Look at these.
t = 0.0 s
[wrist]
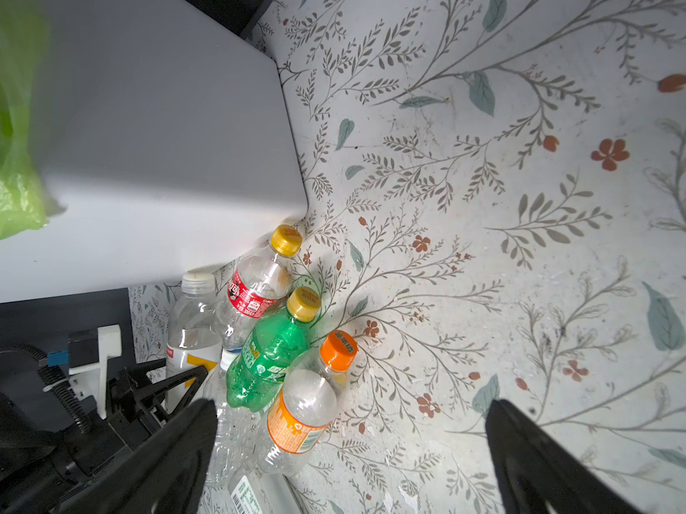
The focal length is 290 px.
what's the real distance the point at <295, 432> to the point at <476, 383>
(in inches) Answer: That's roughly 6.4 inches.
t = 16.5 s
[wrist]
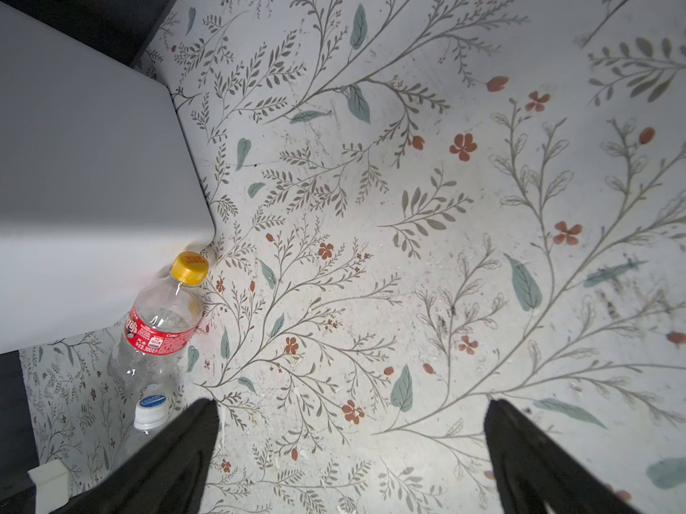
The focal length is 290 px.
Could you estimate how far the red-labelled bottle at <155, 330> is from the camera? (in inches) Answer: Depth: 11.0 inches.
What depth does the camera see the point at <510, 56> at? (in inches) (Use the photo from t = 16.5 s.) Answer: About 6.8 inches from the camera.
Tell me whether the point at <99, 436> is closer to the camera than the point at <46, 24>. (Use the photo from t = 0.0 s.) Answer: No
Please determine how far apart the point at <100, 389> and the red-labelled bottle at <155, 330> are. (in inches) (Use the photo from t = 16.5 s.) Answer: Roughly 11.2 inches.
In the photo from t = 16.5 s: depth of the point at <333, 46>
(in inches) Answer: Roughly 9.2 inches.
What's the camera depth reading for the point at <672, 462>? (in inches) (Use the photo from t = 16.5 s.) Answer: Roughly 5.7 inches from the viewpoint.
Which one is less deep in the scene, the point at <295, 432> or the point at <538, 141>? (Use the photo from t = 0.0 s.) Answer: The point at <538, 141> is closer.
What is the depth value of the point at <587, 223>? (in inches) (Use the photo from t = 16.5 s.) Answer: About 6.2 inches from the camera.
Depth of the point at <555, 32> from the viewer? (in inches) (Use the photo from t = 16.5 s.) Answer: Approximately 6.4 inches.
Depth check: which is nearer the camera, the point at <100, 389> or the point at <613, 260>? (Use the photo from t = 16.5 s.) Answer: The point at <613, 260>.
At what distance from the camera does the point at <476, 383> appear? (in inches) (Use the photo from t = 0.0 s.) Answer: Somewhere near 8.5 inches.
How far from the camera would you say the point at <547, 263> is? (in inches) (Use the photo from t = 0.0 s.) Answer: It's roughly 7.3 inches from the lens.
